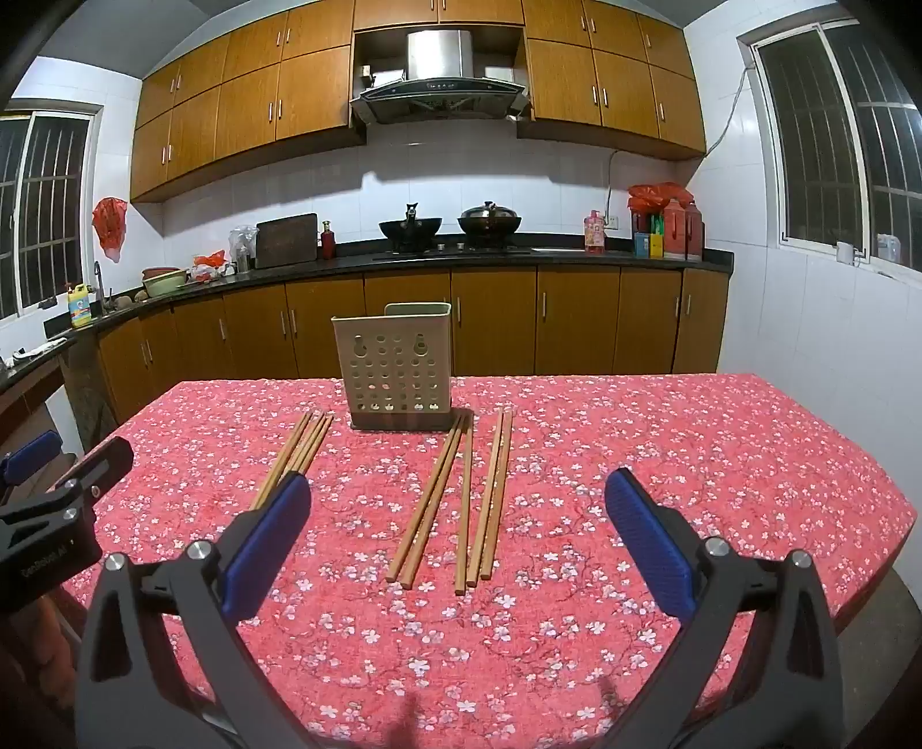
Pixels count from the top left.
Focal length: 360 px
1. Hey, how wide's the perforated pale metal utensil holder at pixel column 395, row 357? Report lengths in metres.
~0.130 m.
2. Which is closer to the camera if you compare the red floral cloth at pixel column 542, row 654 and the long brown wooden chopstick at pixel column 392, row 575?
The red floral cloth.
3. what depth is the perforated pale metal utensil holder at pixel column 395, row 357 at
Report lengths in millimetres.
~392 mm.
